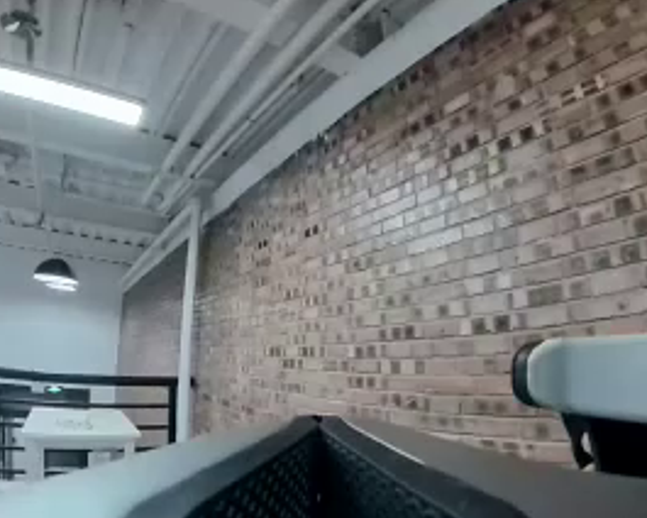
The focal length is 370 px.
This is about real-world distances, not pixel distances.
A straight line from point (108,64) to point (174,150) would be 2.5 ft long.
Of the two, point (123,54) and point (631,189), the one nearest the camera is point (631,189).
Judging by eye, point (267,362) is 6.9 ft from the camera.
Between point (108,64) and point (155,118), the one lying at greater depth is point (155,118).
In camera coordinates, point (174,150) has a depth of 8.3 ft.
